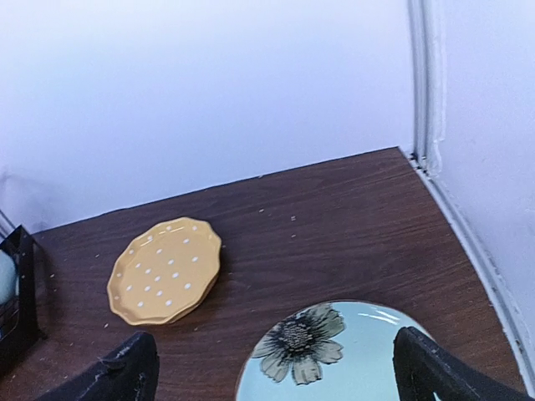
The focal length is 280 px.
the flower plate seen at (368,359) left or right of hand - Right
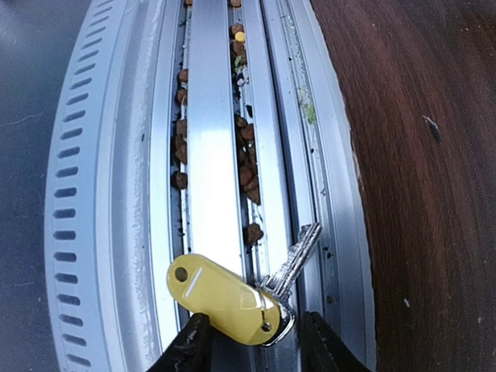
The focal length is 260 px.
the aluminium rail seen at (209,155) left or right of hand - Left
